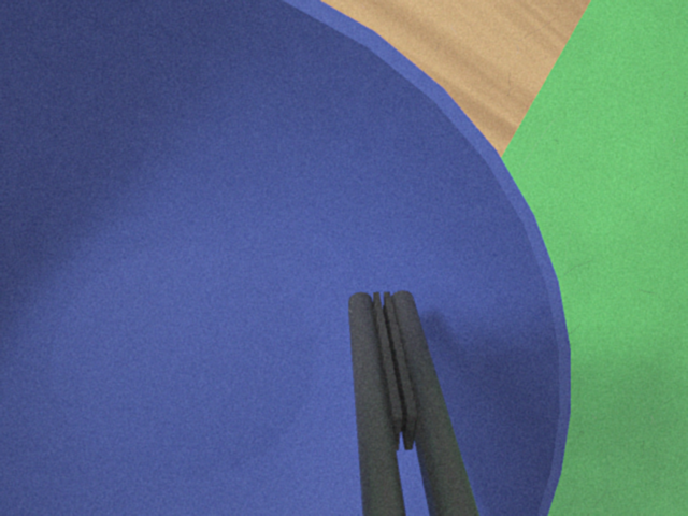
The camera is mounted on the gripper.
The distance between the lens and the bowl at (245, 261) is 11.8 centimeters.
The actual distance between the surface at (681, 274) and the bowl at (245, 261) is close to 16.9 centimeters.
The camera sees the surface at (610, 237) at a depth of 14.8 centimeters.
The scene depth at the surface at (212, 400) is 12.3 centimeters.
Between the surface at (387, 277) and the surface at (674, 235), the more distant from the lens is the surface at (674, 235).
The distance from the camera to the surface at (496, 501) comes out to 10.3 centimeters.
